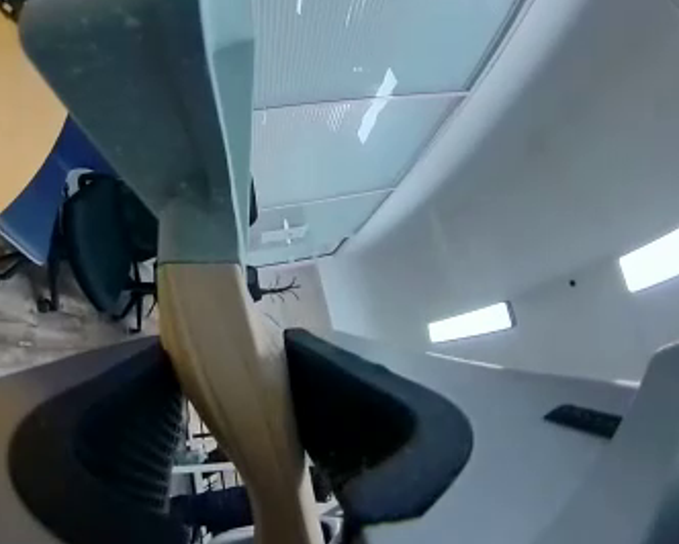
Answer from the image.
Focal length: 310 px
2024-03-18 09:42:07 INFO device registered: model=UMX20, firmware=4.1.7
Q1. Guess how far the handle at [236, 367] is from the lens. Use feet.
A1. 0.3

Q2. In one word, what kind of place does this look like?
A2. Office

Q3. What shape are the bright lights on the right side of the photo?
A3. Long rectangles

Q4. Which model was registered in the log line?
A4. The registered model was UMX20.

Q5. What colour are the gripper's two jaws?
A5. The gripper's jaws are black.

